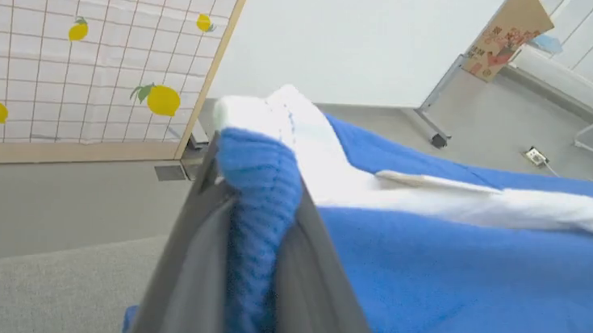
[INFO] lens-to-surface at (402, 114) distance: 6.1 feet
[INFO] shallower of the surface at (428, 15) and the surface at (550, 164): The surface at (428, 15)
[INFO] depth to the surface at (242, 21): 3.2 feet
[INFO] nearer the camera, the surface at (211, 42) or the surface at (381, 87): The surface at (211, 42)
[INFO] the surface at (586, 156) camera depth: 8.6 feet
